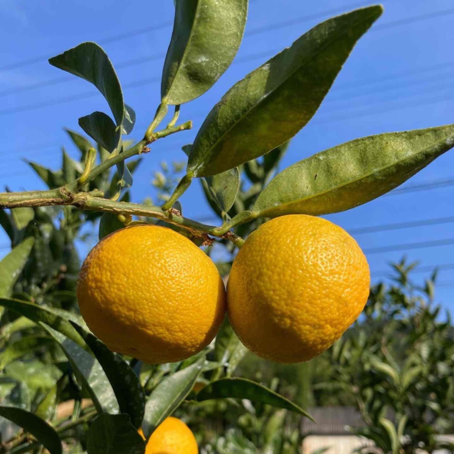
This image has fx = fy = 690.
Q: Edge to edge, how wide is the citrus fruit at pixel <296, 287>? Say it as you would aloud.
A: seven centimetres
Q: The pair of orange fruit at pixel <195, 301> is bigger or the green leaf at pixel <277, 96> is bigger?
A: the pair of orange fruit
Q: Estimate how far the pair of orange fruit at pixel <195, 301> lies from the citrus fruit at pixel <296, 287> in the physical scene. Say it as you would aloud.
A: five centimetres
